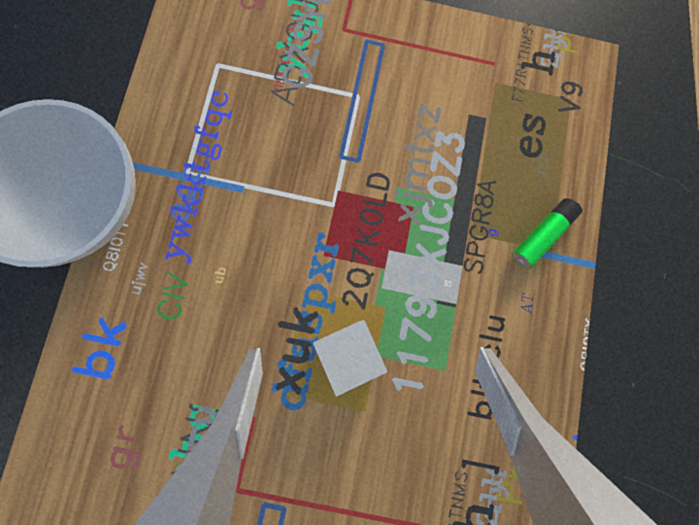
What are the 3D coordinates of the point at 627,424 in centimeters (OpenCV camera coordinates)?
(16.9, 9.8, 25.4)

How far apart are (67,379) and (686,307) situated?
38.0 centimetres

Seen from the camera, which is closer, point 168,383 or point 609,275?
point 168,383

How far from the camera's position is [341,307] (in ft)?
0.832

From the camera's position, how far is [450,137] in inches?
10.84

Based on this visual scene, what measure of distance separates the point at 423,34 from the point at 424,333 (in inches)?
7.96

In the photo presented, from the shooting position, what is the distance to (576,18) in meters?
0.297

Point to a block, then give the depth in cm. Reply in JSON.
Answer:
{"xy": [349, 357], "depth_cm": 22.0}

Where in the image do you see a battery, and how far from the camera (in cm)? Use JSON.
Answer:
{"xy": [547, 232], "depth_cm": 25.4}

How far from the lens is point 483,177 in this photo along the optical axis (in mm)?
272

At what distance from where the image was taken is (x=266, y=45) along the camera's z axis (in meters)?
0.278

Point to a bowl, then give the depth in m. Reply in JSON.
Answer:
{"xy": [60, 183], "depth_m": 0.252}

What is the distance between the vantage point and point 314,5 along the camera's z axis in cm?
28.5

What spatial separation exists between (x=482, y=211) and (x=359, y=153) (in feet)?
0.286

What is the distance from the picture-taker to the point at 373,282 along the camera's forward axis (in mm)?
257

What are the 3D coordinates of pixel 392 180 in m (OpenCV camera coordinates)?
(0.028, -0.053, 0.268)

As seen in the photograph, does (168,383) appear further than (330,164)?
No

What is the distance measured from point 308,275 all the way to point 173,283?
0.081m

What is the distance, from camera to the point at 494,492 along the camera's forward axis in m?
0.242

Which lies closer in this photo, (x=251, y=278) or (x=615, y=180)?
(x=251, y=278)
